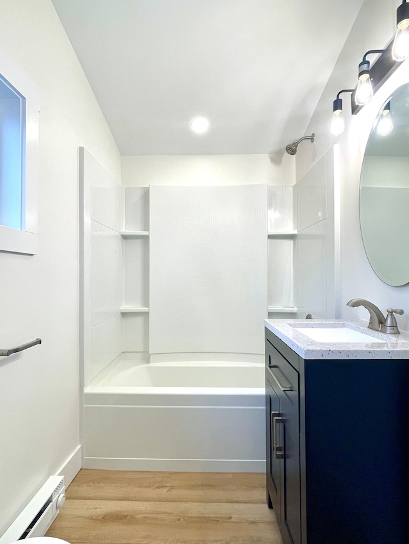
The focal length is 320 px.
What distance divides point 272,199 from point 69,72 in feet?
6.00

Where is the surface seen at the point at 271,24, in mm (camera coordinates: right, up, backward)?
(385, 1429, -1861)

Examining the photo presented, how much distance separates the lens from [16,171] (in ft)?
4.58

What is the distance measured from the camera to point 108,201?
101 inches

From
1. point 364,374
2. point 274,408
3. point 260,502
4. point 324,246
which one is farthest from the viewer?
point 324,246

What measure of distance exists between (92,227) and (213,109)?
1289 millimetres

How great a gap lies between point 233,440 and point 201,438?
0.63ft

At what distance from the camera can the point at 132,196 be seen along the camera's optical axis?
2979 mm

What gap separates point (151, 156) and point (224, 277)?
51.1 inches

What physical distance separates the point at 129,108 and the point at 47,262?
58.0 inches

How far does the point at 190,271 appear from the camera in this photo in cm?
289

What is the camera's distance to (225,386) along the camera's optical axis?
2.79 m

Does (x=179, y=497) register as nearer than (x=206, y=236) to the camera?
Yes

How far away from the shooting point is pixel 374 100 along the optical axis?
1525 mm

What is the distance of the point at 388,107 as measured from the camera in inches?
54.4

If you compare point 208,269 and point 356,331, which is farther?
point 208,269

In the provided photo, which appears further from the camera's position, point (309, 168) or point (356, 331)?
point (309, 168)

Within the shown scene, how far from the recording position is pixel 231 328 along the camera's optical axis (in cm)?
288

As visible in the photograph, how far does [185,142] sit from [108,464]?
250 cm

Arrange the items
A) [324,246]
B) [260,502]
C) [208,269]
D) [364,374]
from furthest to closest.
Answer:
1. [208,269]
2. [324,246]
3. [260,502]
4. [364,374]

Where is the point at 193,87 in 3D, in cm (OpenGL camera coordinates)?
(-7, 131, -229)

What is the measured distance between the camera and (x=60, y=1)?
171 cm

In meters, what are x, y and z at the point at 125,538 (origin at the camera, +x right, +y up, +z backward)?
(-0.36, -1.21, -1.46)
